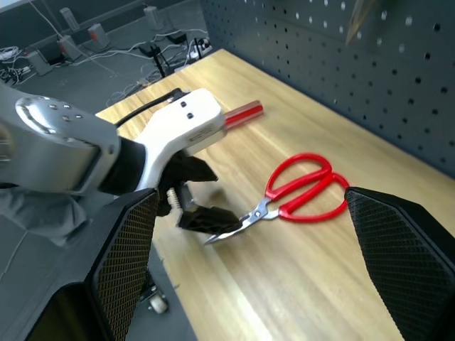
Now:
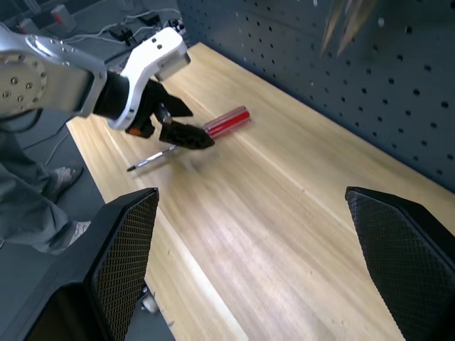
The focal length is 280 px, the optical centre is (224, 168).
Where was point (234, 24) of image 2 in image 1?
[253, 29]
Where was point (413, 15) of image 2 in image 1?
[411, 7]
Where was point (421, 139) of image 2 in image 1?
[425, 129]
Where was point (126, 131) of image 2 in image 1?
moved
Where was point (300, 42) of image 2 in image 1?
[312, 41]
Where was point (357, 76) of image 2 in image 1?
[364, 70]
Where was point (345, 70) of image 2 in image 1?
[353, 65]
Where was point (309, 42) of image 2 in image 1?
[320, 40]
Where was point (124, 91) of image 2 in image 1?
moved
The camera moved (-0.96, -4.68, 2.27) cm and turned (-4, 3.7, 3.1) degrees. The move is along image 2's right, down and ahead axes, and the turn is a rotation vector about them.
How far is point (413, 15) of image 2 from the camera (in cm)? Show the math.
Same point in image 1: (411, 7)
Lens distortion: small
With the camera's turn undone = (411, 7) rotated by (4, -3.7, -3.1) degrees = (384, -23)
Disparity in y = -23 − 15 = -38 px
Pixels from centre = -23 − 168 = -191 px
Depth = (focal length × move down − pixels from centre × move ahead) / disparity = (280 × (-4.68) − (-191) × 2.27) / (-38) = (-1310.4 − (-433.57)) / (-38) = -876.83 / (-38) = 23.1 cm
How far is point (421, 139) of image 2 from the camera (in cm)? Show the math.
Same point in image 1: (425, 129)
Lens distortion: small
With the camera's turn undone = (425, 129) rotated by (4, -3.7, -3.1) degrees = (398, 101)
Disparity in y = 101 − 139 = -38 px
Pixels from centre = 101 − 168 = -67 px
Depth = (focal length × move down − pixels from centre × move ahead) / disparity = (280 × (-4.68) − (-67) × 2.27) / (-38) = (-1310.4 − (-152.09)) / (-38) = -1158.31 / (-38) = 30.5 cm
